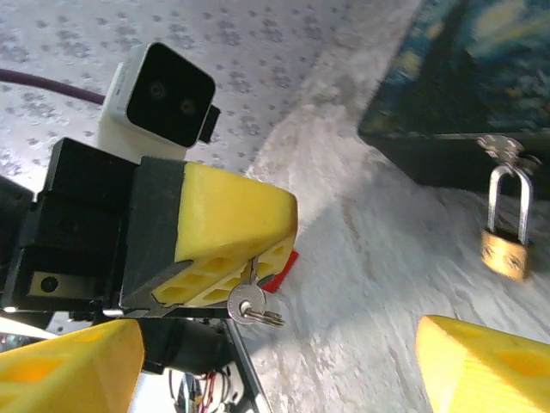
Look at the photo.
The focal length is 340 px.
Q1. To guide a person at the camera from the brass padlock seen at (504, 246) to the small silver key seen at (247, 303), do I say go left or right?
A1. Left

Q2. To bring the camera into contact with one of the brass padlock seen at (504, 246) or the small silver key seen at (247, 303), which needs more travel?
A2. The brass padlock

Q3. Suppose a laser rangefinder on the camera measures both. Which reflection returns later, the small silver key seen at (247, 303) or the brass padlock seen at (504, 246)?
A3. The brass padlock

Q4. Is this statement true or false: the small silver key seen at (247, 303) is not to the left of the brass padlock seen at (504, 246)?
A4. False

